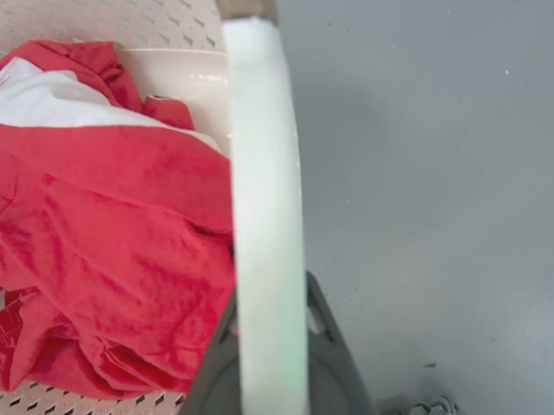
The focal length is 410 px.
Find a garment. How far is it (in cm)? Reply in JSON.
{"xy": [66, 228], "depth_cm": 21.7}
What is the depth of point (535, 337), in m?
0.252
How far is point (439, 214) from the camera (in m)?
0.252
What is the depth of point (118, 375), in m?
0.252
